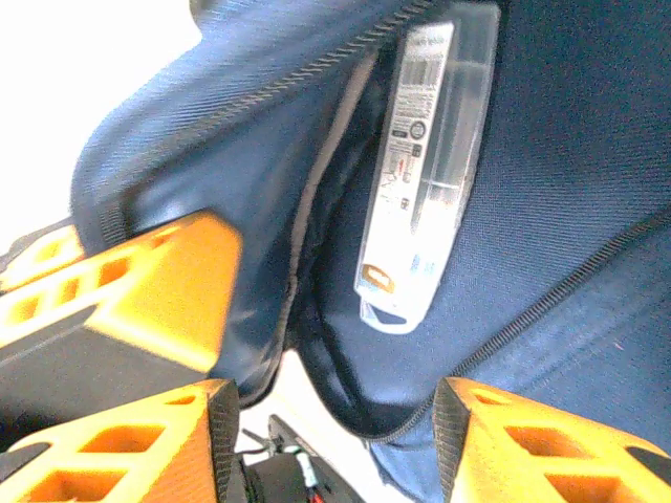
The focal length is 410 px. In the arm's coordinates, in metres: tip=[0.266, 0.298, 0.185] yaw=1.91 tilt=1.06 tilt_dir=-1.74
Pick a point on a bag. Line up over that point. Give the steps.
Bag: at (566, 157)
Where the gripper would land: (540, 347)
Gap right in the picture ≈ 0.007 m
Gap up in the picture ≈ 0.062 m
Picture right, in the arm's axes = (cos(yaw), sin(yaw)) = (cos(1.91), sin(1.91)) = (-0.333, 0.943)
Picture up, in the arm's axes = (-sin(yaw), cos(yaw)) = (-0.943, -0.333)
Move = gap right * picture right + gap up * picture up = 0.007 * (-0.333, 0.943) + 0.062 * (-0.943, -0.333) = (-0.061, -0.014) m
Goal = tip + move = (0.266, 0.298) + (-0.061, -0.014) = (0.205, 0.284) m
Distance to move = sqrt((-0.061)^2 + (-0.014)^2) = 0.063 m
Lined up to begin with (within 0.02 m)? 0.063 >= 0.02, so no
